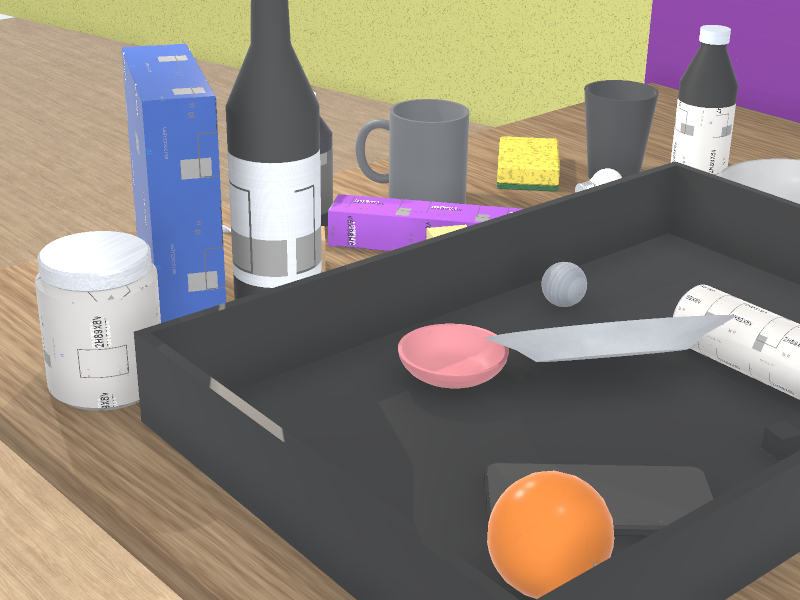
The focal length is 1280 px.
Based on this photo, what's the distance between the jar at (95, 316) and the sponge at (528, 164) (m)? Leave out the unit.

0.61

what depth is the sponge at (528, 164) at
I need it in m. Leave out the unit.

1.39

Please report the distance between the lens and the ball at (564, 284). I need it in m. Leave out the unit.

1.10

